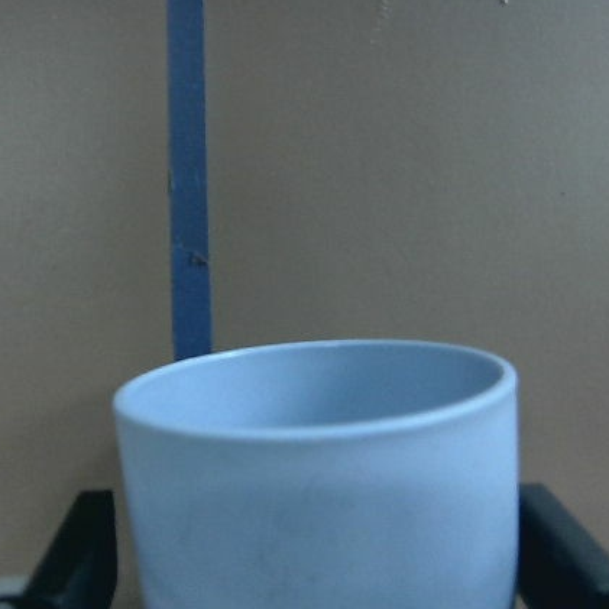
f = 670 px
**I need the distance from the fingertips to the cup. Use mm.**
Close to 51 millimeters.

